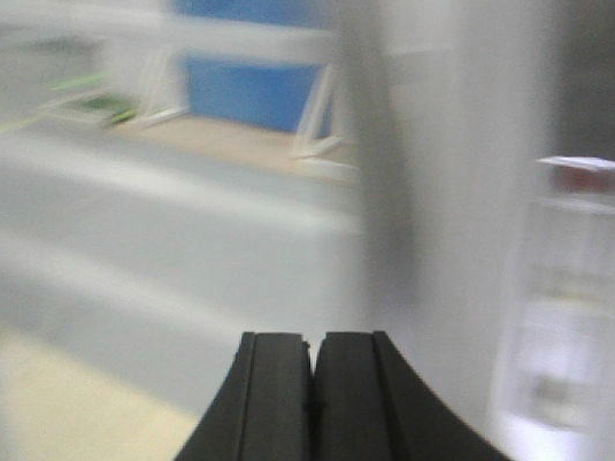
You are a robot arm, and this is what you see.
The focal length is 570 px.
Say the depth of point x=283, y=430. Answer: 8.3 cm.
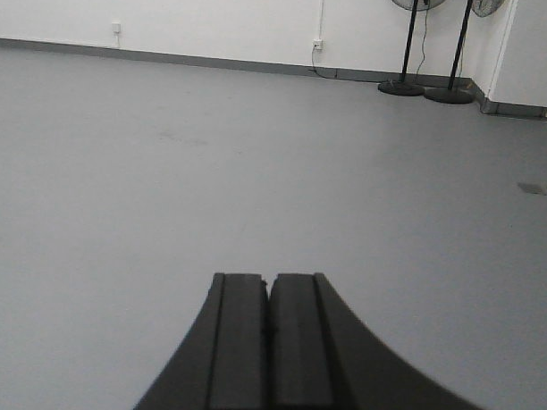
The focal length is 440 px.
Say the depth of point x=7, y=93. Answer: 320.2 cm.
